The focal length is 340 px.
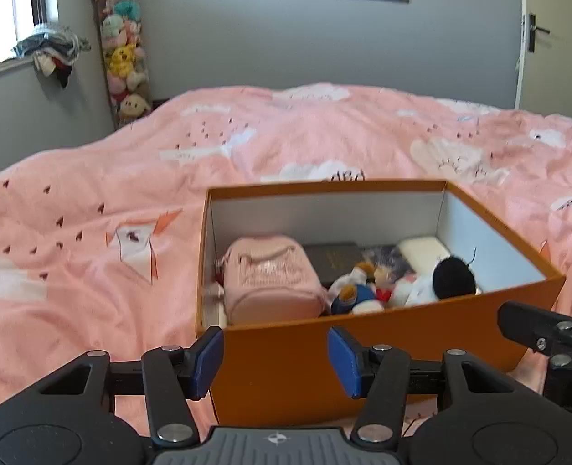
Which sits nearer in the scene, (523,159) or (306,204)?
(306,204)

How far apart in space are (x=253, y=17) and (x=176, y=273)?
1254 mm

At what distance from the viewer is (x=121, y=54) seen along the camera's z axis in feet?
3.604

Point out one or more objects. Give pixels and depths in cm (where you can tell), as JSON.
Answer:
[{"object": "white block", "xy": [423, 249], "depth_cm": 35.0}, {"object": "orange box", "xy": [366, 336]}, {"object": "door", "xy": [558, 26]}, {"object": "pink duvet", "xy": [70, 222], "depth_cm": 36.0}, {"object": "dark flat case", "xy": [332, 258], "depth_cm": 33.4}, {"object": "pink pouch", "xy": [270, 281], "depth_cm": 26.7}]

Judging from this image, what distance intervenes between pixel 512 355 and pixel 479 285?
0.093 metres

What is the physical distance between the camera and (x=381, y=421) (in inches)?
2.43

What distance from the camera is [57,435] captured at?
0.153 feet

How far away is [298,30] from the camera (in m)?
1.203

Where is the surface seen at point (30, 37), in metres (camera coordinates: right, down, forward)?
(-0.829, -0.663, 0.734)

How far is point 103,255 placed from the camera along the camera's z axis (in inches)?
12.73

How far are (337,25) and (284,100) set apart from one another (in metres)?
0.674

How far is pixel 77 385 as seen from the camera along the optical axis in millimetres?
72

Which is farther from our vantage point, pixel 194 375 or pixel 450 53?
pixel 450 53

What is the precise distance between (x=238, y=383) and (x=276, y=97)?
784 millimetres

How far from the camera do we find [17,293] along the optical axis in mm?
208

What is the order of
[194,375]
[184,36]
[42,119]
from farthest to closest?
1. [184,36]
2. [42,119]
3. [194,375]

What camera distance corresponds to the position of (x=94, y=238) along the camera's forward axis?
346 millimetres

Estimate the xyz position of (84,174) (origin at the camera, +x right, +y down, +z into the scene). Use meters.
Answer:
(-0.284, -0.085, 0.414)
